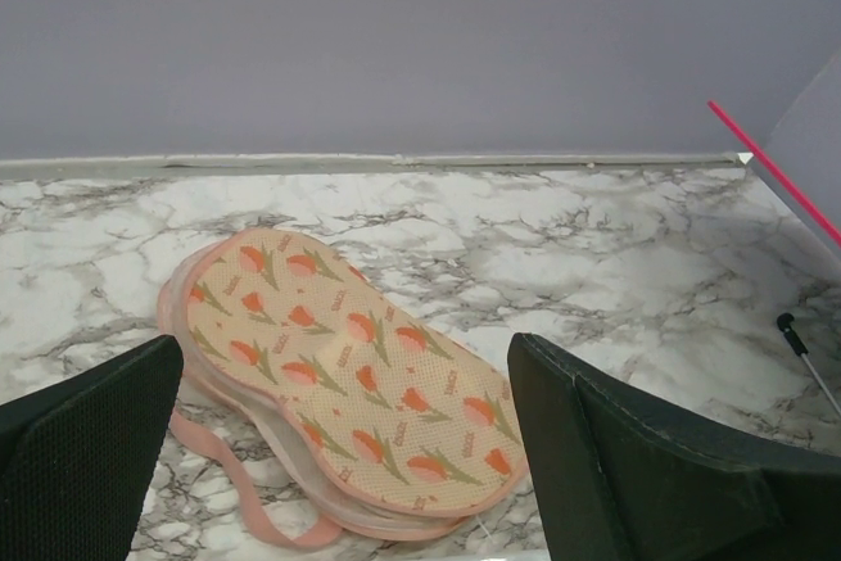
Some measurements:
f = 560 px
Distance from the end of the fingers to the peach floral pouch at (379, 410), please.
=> My estimate: 0.296 meters.
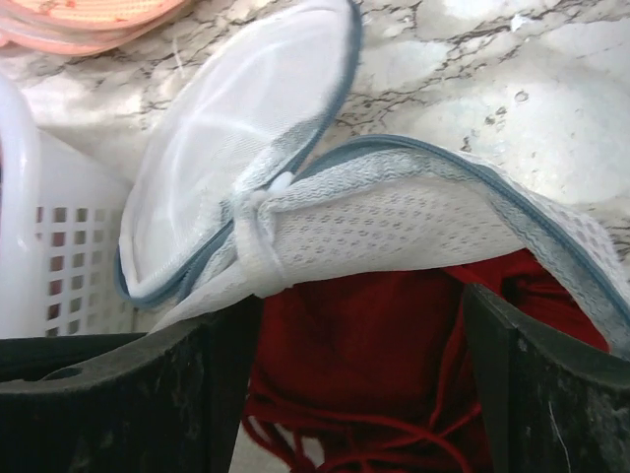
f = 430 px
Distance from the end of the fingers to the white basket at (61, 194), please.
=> My estimate: 0.129 meters.
